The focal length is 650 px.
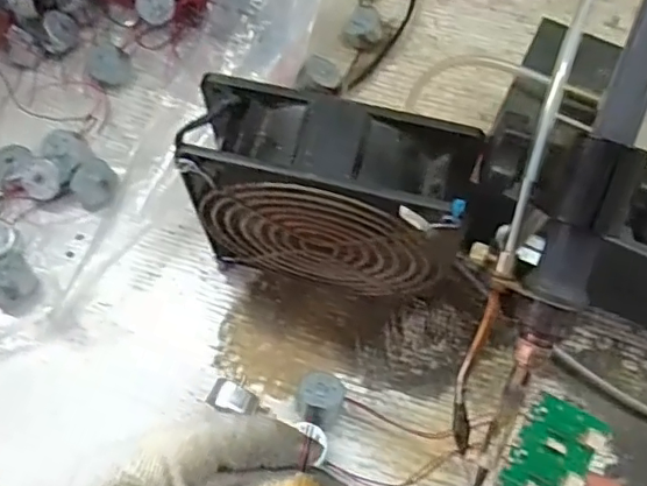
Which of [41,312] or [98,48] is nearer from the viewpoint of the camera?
[41,312]

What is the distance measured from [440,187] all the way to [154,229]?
0.574 feet

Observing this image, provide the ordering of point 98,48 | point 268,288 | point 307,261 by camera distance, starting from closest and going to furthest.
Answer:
point 307,261 → point 268,288 → point 98,48

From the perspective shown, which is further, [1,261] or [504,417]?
[1,261]

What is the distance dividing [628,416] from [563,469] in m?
0.087

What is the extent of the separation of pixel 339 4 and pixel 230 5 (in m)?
0.091

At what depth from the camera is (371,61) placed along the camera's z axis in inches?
16.38

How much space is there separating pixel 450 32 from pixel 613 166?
24.6 centimetres

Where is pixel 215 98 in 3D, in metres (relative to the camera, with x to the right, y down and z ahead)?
(-0.045, -0.061, 0.271)

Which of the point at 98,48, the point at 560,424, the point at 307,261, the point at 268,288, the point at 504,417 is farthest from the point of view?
the point at 98,48

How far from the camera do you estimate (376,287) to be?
1.087 feet

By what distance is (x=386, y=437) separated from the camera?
329 mm

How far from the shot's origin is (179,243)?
1.208 ft

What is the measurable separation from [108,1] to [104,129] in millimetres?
92

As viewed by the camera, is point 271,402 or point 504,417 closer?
point 504,417

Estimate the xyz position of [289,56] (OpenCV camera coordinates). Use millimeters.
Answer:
(-20, -106, 369)

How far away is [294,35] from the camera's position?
1.210 ft

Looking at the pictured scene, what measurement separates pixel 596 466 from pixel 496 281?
0.150m

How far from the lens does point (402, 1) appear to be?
1.434 ft

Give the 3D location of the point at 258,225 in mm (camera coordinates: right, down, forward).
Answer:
(-30, -8, 298)

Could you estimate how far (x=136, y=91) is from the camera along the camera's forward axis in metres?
0.403

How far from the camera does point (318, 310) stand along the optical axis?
0.355m

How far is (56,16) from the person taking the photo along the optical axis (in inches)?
15.86
